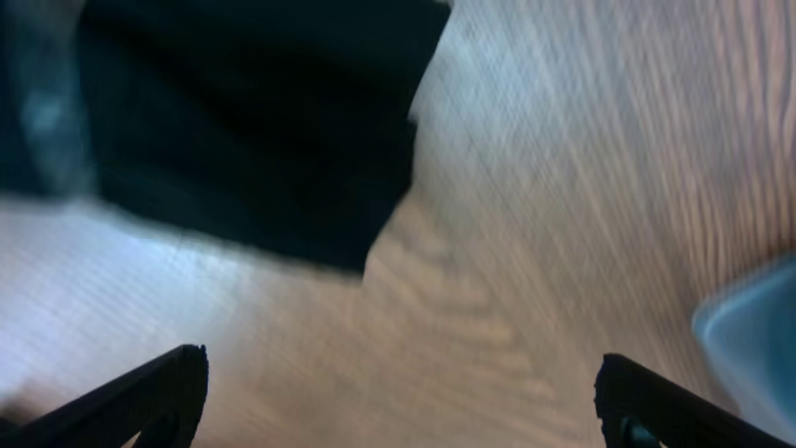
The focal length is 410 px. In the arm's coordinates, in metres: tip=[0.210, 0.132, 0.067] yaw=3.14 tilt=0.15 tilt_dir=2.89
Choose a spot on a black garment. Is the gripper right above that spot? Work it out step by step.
Black garment: at (250, 92)
Spot straight below the gripper: (373, 240)
Gap right in the picture ≈ -0.035 m
Gap up in the picture ≈ 0.053 m
Picture right, in the arm's axes = (cos(yaw), sin(yaw)) = (cos(3.14), sin(3.14)) = (-1.000, 0.002)
Picture up, in the arm's axes = (-sin(yaw), cos(yaw)) = (-0.002, -1.000)
Move = gap right × picture right + gap up × picture up = -0.035 × (-1.000, 0.002) + 0.053 × (-0.002, -1.000) = (0.035, -0.053) m
Goal = tip + move = (0.210, 0.132) + (0.035, -0.053) = (0.245, 0.079) m
Length of the move = √(0.035² + (-0.053)²) = 0.064 m
Lined up (within 0.02 m)? 0.064 ≥ 0.02, so no
